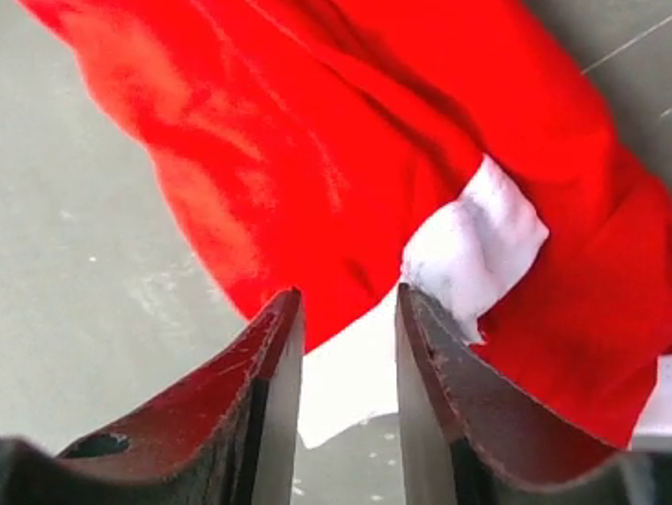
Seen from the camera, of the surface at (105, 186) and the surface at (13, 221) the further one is the surface at (13, 221).
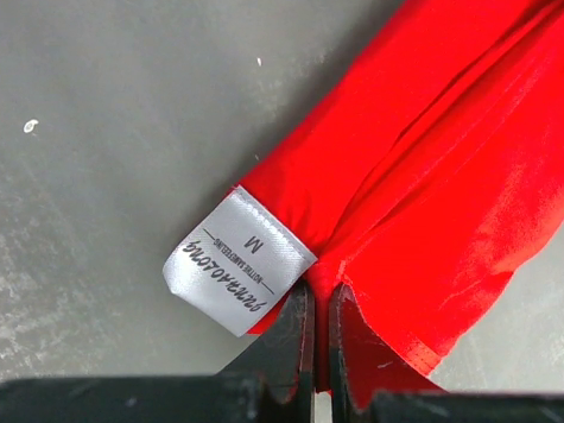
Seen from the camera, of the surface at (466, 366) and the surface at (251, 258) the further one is the surface at (466, 366).
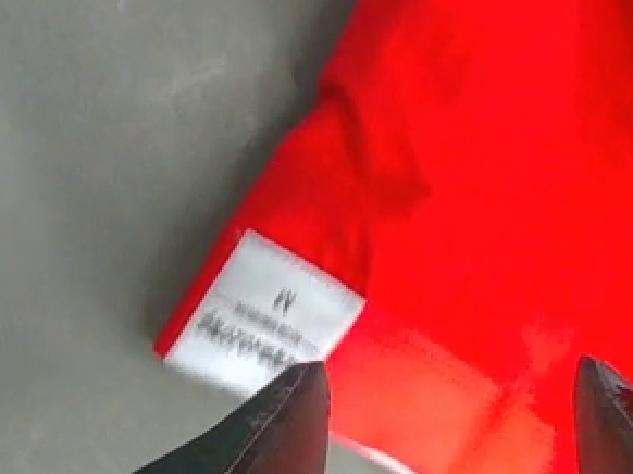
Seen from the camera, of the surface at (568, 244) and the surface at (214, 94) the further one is the surface at (568, 244).
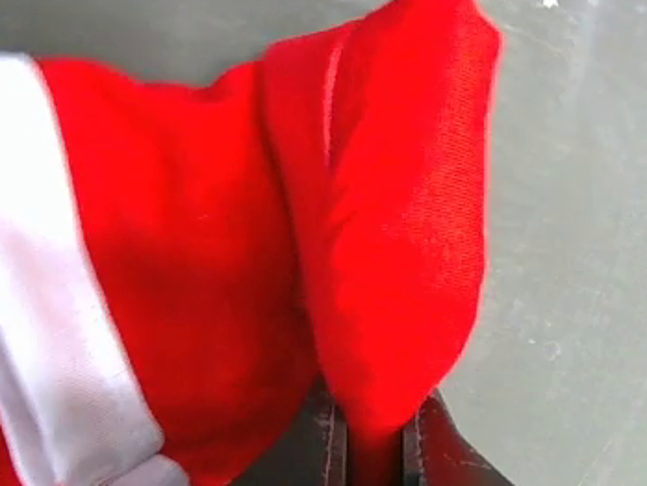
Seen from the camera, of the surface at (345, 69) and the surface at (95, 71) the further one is the surface at (95, 71).
